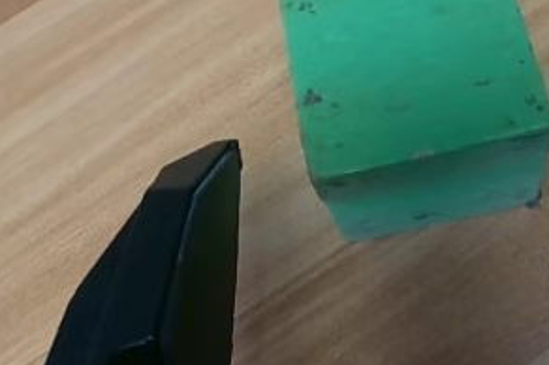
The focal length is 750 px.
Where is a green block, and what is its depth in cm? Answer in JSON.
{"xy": [416, 104], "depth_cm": 11.9}
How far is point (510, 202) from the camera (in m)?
0.14
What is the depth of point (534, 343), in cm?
13.9
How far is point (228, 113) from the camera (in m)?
0.17
